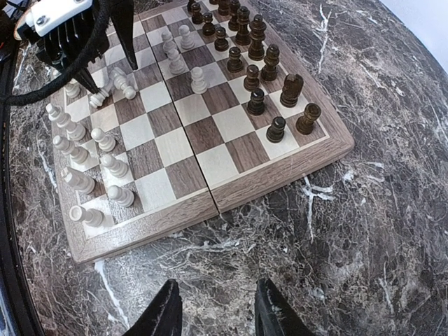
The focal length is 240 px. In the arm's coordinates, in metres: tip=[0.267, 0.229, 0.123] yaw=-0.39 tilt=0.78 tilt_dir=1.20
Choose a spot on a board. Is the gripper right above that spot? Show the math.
Board: at (199, 155)
Spot straight below the gripper: (221, 268)
Error right in the picture ≈ -0.018 m
Error up in the picture ≈ 0.095 m
Picture right, in the arm's axes = (cos(yaw), sin(yaw)) = (cos(-0.39), sin(-0.39)) = (0.925, -0.380)
Picture up, in the arm's axes = (-sin(yaw), cos(yaw)) = (0.380, 0.925)
Move = error right × picture right + error up × picture up = -0.018 × (0.925, -0.380) + 0.095 × (0.380, 0.925) = (0.019, 0.095) m
Target = tip + move = (0.267, 0.229) + (0.019, 0.095) = (0.286, 0.324) m
Distance to move = √(0.019² + 0.095²) = 0.097 m
Lined up (within 0.02 m)? 0.097 ≥ 0.02, so no
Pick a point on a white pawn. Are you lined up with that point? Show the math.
White pawn: at (123, 196)
Spot straight below the gripper: (221, 268)
Error right in the picture ≈ -0.077 m
Error up in the picture ≈ 0.057 m
Picture right, in the arm's axes = (cos(yaw), sin(yaw)) = (cos(-0.39), sin(-0.39)) = (0.925, -0.380)
Picture up, in the arm's axes = (-sin(yaw), cos(yaw)) = (0.380, 0.925)
Move = error right × picture right + error up × picture up = -0.077 × (0.925, -0.380) + 0.057 × (0.380, 0.925) = (-0.050, 0.082) m
Target = tip + move = (0.267, 0.229) + (-0.050, 0.082) = (0.217, 0.311) m
Distance to move = √((-0.050)² + 0.082²) = 0.096 m
Lined up (within 0.02 m)? 0.096 ≥ 0.02, so no
